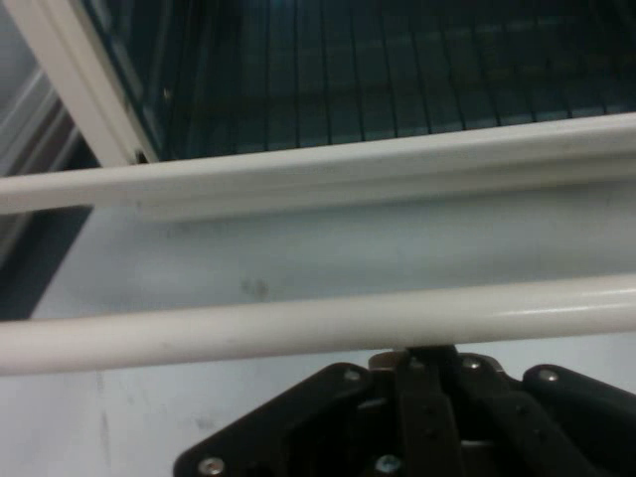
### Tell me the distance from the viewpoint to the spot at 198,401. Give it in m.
Somewhere near 0.389 m.

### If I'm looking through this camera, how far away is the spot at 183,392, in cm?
Roughly 39.5 cm from the viewpoint.

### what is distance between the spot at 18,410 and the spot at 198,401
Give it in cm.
Best guess: 12.1 cm.

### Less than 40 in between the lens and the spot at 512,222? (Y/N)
Y

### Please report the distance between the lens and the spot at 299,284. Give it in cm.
About 43.4 cm.

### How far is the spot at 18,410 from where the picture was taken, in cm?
Its depth is about 40.1 cm.

